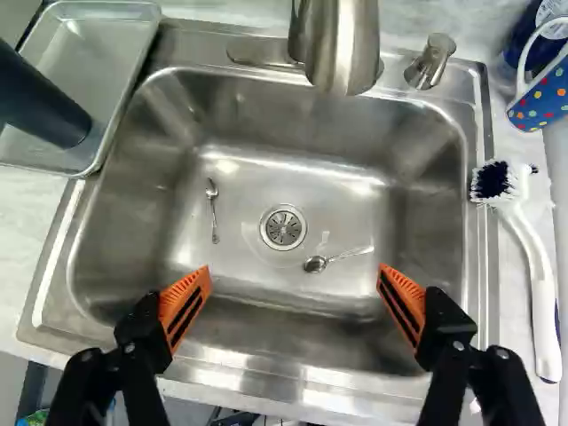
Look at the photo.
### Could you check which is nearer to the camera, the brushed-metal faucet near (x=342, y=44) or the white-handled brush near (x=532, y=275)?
the brushed-metal faucet

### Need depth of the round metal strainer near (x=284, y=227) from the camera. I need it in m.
Estimated at 0.515 m.

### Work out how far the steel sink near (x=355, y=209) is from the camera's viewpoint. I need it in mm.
It's 518 mm away.

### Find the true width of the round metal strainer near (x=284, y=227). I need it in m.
Roughly 0.111 m.

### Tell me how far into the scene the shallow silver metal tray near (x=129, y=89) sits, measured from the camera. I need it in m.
Around 0.319 m.

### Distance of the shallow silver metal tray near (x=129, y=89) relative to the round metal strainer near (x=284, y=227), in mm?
Close to 373 mm.

